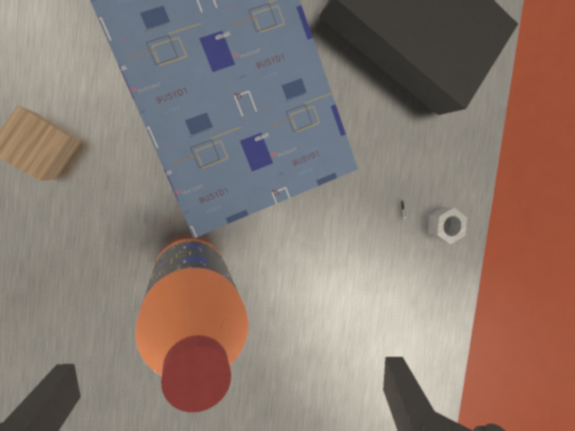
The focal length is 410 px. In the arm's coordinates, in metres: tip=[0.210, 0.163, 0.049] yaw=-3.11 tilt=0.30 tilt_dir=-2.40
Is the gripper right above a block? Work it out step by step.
Block: pixel (36, 145)
Going straight down, the gripper lands at: (217, 314)
Offset right in the picture ≈ -0.116 m
Offset up in the picture ≈ 0.095 m
Picture right, in the arm's axes = (cos(yaw), sin(yaw)) = (cos(-3.11), sin(-3.11)) = (-1.000, -0.032)
Picture up, in the arm's axes = (-sin(yaw), cos(yaw)) = (0.032, -1.000)
Move = offset right × picture right + offset up × picture up = -0.116 × (-1.000, -0.032) + 0.095 × (0.032, -1.000) = (0.119, -0.091) m
Goal = tip + move = (0.210, 0.163) + (0.119, -0.091) = (0.329, 0.072) m
Distance to move = √(0.119² + (-0.091)²) = 0.150 m
Lined up (within 0.02 m)? 0.150 ≥ 0.02, so no
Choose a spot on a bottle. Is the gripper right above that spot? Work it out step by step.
Bottle: pixel (190, 320)
Going straight down, the gripper lands at: (217, 314)
Offset right in the picture ≈ -0.013 m
Offset up in the picture ≈ 0.001 m
Picture right, in the arm's axes = (cos(yaw), sin(yaw)) = (cos(-3.11), sin(-3.11)) = (-1.000, -0.032)
Picture up, in the arm's axes = (-sin(yaw), cos(yaw)) = (0.032, -1.000)
Move = offset right × picture right + offset up × picture up = -0.013 × (-1.000, -0.032) + 0.001 × (0.032, -1.000) = (0.013, -0.001) m
Goal = tip + move = (0.210, 0.163) + (0.013, -0.001) = (0.223, 0.162) m
Distance to move = √(0.013² + (-0.001)²) = 0.013 m
Lined up (within 0.02 m)? 0.013 < 0.02, so yes
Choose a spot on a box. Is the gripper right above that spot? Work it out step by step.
Box: pixel (427, 43)
Going straight down, the gripper lands at: (217, 314)
Offset right in the picture ≈ 0.194 m
Offset up in the picture ≈ 0.183 m
Picture right, in the arm's axes = (cos(yaw), sin(yaw)) = (cos(-3.11), sin(-3.11)) = (-1.000, -0.032)
Picture up, in the arm's axes = (-sin(yaw), cos(yaw)) = (0.032, -1.000)
Move = offset right × picture right + offset up × picture up = 0.194 × (-1.000, -0.032) + 0.183 × (0.032, -1.000) = (-0.188, -0.189) m
Goal = tip + move = (0.210, 0.163) + (-0.188, -0.189) = (0.022, -0.026) m
Distance to move = √((-0.188)² + (-0.189)²) = 0.267 m
Lined up (within 0.02 m)? 0.267 ≥ 0.02, so no
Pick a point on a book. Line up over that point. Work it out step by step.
Book: pixel (229, 101)
Going straight down, the gripper lands at: (217, 314)
Offset right in the picture ≈ 0.026 m
Offset up in the picture ≈ 0.134 m
Picture right, in the arm's axes = (cos(yaw), sin(yaw)) = (cos(-3.11), sin(-3.11)) = (-1.000, -0.032)
Picture up, in the arm's axes = (-sin(yaw), cos(yaw)) = (0.032, -1.000)
Move = offset right × picture right + offset up × picture up = 0.026 × (-1.000, -0.032) + 0.134 × (0.032, -1.000) = (-0.022, -0.135) m
Goal = tip + move = (0.210, 0.163) + (-0.022, -0.135) = (0.188, 0.028) m
Distance to move = √((-0.022)² + (-0.135)²) = 0.137 m
Lined up already (within 0.02 m)? 0.137 ≥ 0.02, so no
